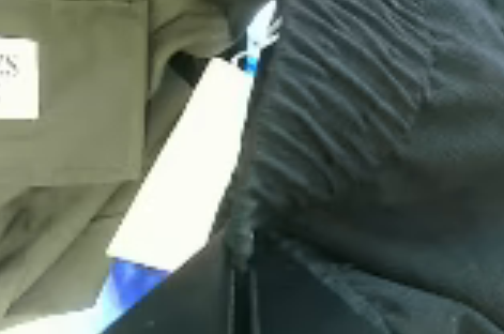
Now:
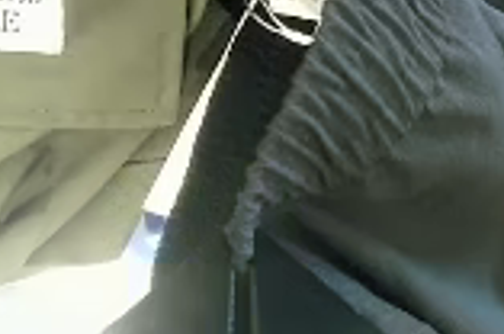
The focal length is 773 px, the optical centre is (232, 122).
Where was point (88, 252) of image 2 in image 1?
[64, 301]
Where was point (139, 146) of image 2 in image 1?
[108, 200]
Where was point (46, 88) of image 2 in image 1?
[24, 149]
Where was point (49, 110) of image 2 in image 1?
[27, 169]
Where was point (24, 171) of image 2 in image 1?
[5, 227]
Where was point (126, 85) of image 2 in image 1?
[95, 144]
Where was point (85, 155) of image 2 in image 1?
[59, 210]
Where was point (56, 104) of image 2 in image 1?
[32, 163]
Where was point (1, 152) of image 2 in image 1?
out of view
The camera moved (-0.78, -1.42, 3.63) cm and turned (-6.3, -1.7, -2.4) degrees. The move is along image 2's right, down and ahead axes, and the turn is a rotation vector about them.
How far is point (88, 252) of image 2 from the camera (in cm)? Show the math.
In image 1: (64, 301)
Lens distortion: small
Without the rotation = (64, 301) rotated by (6.3, 1.7, 2.4) degrees = (85, 206)
Parallax in y = 206 − 252 = -46 px
Pixels from centre = 206 − 122 = 84 px
Depth = (focal length × move down − pixels from centre × move ahead) / parallax = (773 × (-1.42) − 84 × 3.63) / (-46) = (-1097.66 − 304.92) / (-46) = -1402.58 / (-46) = 30.5 cm
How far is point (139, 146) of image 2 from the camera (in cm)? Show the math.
In image 1: (108, 200)
Lens distortion: small
Without the rotation = (108, 200) rotated by (6.3, 1.7, 2.4) degrees = (131, 110)
Parallax in y = 110 − 146 = -36 px
Pixels from centre = 110 − 122 = -12 px
Depth = (focal length × move down − pixels from centre × move ahead) / parallax = (773 × (-1.42) − (-12) × 3.63) / (-36) = (-1097.66 − (-43.56)) / (-36) = -1054.1 / (-36) = 29.3 cm
